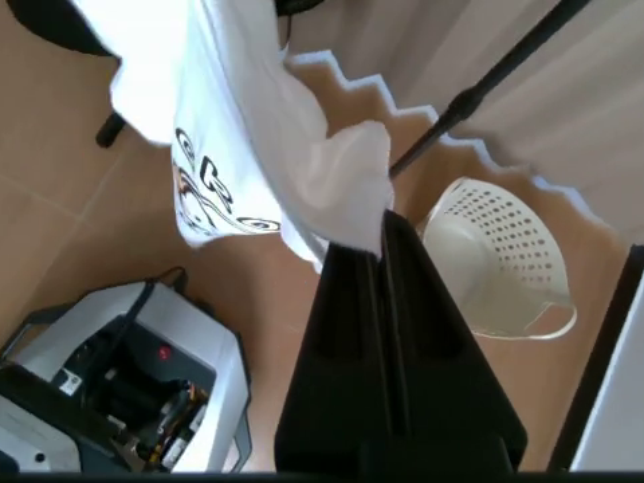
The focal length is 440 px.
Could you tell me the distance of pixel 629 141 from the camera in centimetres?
105.0

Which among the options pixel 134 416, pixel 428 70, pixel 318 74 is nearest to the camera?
pixel 134 416

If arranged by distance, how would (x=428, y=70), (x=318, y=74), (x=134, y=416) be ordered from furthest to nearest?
(x=318, y=74)
(x=428, y=70)
(x=134, y=416)

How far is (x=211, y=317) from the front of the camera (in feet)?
3.287

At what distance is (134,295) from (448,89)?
3.363ft

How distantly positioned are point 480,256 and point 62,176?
1249 millimetres

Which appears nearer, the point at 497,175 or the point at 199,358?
the point at 199,358

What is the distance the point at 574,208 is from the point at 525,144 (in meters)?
0.345

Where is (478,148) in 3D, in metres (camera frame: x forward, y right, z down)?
(1.448, 0.526, -0.315)

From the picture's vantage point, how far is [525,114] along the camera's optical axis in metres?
1.180

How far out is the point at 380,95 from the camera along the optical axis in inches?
55.75

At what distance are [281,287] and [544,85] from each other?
0.887 metres

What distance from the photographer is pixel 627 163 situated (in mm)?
1123

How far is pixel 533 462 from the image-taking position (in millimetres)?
1337

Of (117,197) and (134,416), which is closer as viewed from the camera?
(134,416)

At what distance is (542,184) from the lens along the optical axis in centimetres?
144.9

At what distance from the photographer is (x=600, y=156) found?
116.2 cm

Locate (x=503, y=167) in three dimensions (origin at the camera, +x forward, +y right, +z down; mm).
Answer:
(1470, 623, -256)

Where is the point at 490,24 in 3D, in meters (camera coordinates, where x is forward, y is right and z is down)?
(0.983, 0.387, -0.499)

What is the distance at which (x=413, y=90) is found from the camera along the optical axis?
1.277 metres

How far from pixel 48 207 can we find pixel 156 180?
285mm

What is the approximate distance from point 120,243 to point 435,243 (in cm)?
92.2

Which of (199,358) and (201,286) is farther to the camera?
(201,286)
